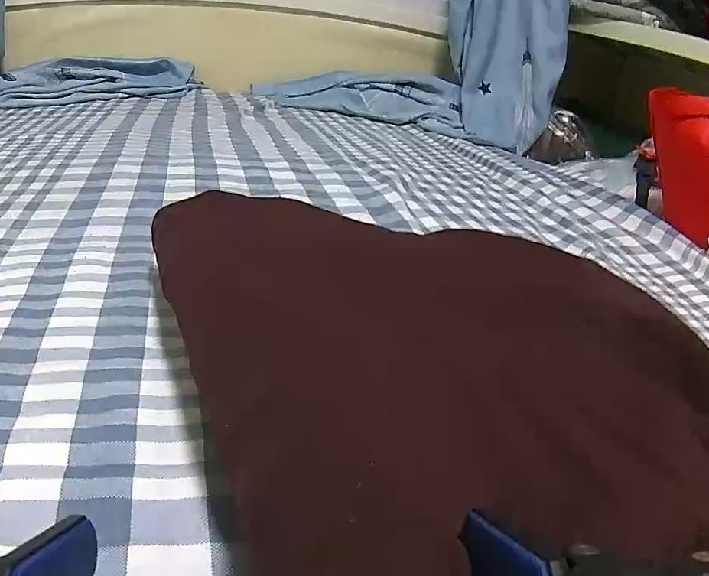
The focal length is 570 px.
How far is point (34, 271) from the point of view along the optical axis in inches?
15.17

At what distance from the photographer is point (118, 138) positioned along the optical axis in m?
0.79

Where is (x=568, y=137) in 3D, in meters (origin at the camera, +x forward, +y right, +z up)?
(1.238, 0.506, 0.366)

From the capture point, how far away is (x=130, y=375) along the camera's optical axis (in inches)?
11.58

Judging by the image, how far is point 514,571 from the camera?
0.348 feet

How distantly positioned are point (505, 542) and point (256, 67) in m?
1.44

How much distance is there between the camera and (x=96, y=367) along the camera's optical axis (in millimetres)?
294

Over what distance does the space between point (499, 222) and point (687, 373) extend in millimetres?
446

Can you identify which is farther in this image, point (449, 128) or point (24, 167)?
point (449, 128)

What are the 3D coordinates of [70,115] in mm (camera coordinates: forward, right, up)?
(942, -517, 346)

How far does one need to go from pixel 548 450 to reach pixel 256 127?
85.7 cm

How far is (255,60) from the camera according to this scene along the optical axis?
1.37m

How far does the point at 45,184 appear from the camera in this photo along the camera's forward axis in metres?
0.56

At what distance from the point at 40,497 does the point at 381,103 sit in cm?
121.2

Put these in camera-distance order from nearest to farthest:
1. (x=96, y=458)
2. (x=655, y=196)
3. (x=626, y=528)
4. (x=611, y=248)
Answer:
1. (x=626, y=528)
2. (x=96, y=458)
3. (x=611, y=248)
4. (x=655, y=196)

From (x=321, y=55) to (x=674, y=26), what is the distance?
883 mm

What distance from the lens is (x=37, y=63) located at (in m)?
1.14

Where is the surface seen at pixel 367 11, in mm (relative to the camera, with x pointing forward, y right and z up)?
(1394, 55, 745)

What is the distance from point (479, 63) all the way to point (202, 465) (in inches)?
49.73

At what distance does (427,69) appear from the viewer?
1.49 meters

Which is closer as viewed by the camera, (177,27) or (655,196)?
(655,196)

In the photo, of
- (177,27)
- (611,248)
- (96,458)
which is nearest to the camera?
(96,458)

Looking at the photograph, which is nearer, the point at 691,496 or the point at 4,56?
the point at 691,496
